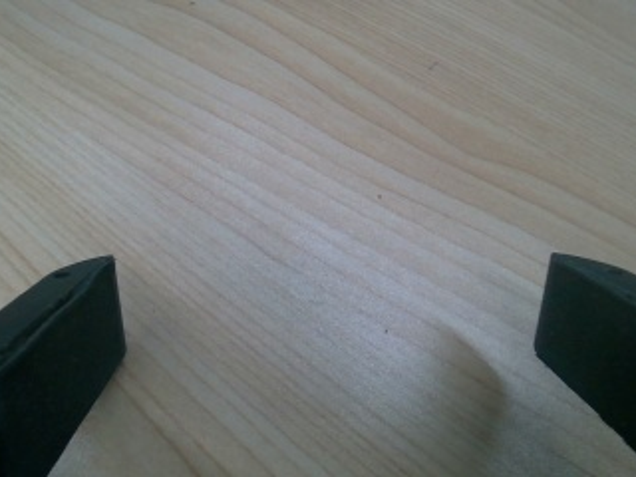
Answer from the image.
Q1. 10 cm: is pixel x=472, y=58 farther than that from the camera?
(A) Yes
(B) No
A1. A

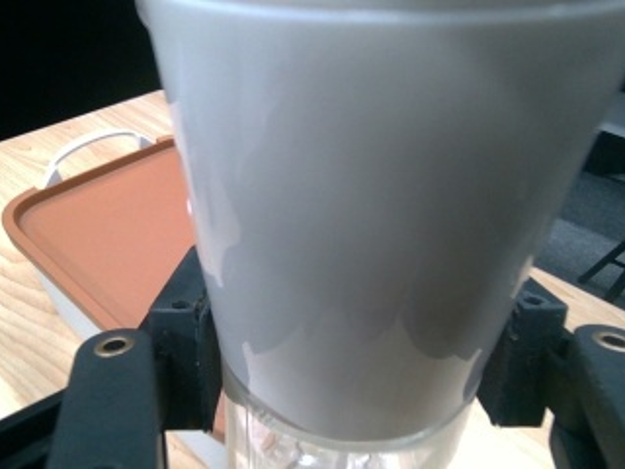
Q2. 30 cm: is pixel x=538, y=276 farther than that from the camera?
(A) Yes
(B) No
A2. A

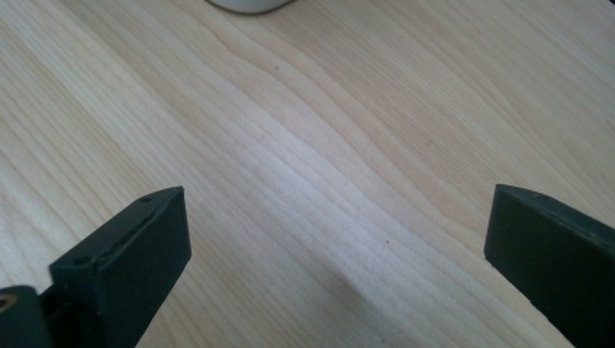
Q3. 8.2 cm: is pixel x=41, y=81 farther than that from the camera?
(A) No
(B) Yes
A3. B

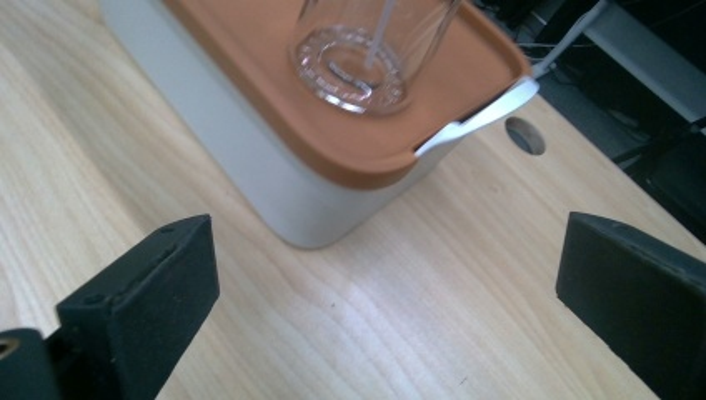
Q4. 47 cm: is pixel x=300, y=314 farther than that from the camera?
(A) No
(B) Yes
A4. A

